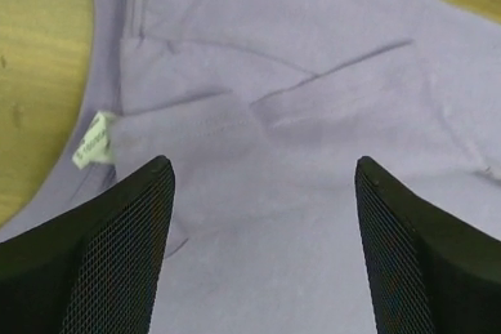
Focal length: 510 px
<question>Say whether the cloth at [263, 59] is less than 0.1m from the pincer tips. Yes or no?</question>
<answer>no</answer>
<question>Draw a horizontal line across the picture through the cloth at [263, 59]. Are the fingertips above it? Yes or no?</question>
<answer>no</answer>
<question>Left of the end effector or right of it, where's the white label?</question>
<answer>left</answer>
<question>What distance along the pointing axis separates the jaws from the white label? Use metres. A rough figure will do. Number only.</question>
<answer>0.06</answer>
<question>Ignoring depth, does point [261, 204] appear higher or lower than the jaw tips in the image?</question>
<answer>lower</answer>
